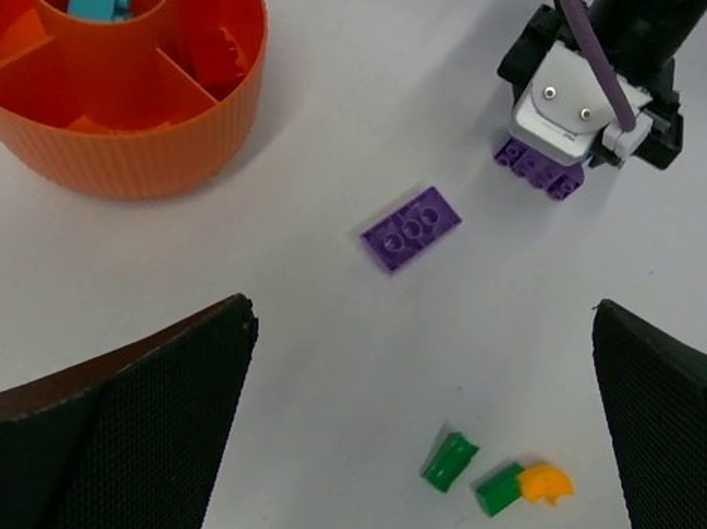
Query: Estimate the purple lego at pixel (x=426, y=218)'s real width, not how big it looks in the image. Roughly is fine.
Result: 3 cm
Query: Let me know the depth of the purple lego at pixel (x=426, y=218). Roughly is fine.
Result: 39 cm
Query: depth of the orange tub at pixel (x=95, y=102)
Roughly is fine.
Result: 31 cm
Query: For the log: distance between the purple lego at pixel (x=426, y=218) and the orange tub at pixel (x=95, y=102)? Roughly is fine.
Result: 20 cm
